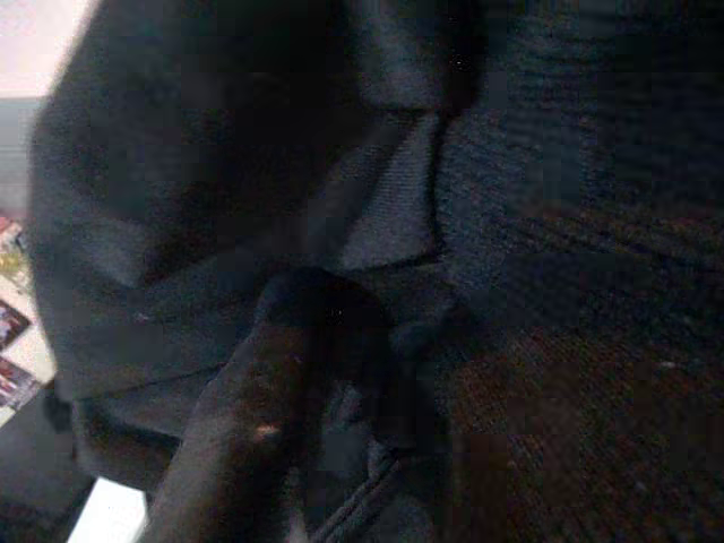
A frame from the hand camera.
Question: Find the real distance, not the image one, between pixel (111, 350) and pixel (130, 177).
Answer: 0.045 metres.

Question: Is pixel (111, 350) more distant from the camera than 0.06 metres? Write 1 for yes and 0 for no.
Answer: 1

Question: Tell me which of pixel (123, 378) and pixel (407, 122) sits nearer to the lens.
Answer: Pixel (407, 122).

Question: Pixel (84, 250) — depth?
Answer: 0.077 metres.

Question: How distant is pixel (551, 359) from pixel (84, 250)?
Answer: 0.076 metres.

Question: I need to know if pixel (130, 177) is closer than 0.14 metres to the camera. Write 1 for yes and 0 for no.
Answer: 1

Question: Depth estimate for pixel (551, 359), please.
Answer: 0.067 metres.

